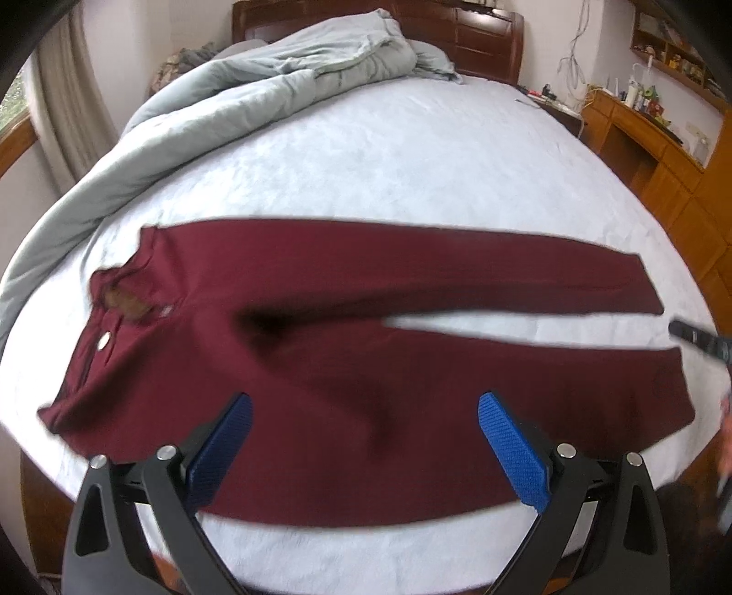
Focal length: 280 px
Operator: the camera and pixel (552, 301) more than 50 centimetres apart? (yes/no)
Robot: No
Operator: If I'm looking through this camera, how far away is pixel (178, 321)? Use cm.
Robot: 23 centimetres
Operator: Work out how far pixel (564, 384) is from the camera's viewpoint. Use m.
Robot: 0.23 metres
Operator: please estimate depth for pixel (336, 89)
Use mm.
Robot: 721 millimetres
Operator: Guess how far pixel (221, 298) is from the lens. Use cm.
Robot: 25 centimetres
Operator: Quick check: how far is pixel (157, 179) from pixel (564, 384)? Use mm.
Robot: 796 millimetres
